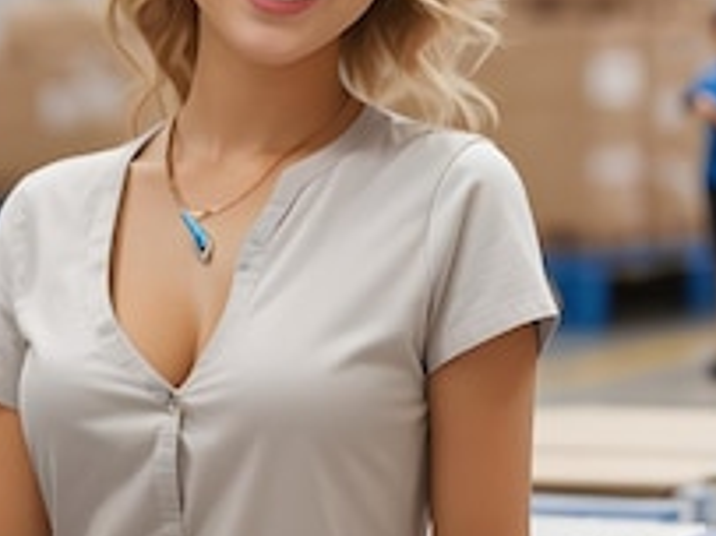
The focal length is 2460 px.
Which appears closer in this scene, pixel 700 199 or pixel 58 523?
pixel 58 523

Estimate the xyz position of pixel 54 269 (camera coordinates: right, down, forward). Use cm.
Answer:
(-30, 0, 245)

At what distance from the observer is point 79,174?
2505mm

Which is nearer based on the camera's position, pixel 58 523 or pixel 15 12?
pixel 58 523

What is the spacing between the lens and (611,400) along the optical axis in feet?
31.3

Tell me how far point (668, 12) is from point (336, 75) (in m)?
10.6

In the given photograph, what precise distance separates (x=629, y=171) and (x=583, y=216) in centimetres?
42

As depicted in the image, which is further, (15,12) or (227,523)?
(15,12)

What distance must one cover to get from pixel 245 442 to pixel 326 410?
0.08 m

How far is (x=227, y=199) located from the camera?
2.46 metres

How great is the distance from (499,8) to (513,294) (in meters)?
0.36

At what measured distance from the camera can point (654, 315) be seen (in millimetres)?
13151

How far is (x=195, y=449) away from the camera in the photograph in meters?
2.34

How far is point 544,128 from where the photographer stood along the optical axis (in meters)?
12.4

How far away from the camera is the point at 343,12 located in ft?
7.71

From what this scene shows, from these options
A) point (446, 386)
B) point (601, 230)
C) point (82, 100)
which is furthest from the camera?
point (82, 100)

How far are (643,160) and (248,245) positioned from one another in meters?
10.5

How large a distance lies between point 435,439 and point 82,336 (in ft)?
1.16

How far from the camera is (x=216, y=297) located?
2.40 m

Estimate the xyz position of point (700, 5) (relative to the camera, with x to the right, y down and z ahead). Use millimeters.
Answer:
(1864, -1430, 13309)

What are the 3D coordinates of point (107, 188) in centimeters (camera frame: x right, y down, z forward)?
(-25, -8, 249)

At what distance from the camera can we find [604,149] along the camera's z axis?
12331 mm

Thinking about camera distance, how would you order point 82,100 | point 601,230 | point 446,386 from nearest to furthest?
point 446,386, point 601,230, point 82,100
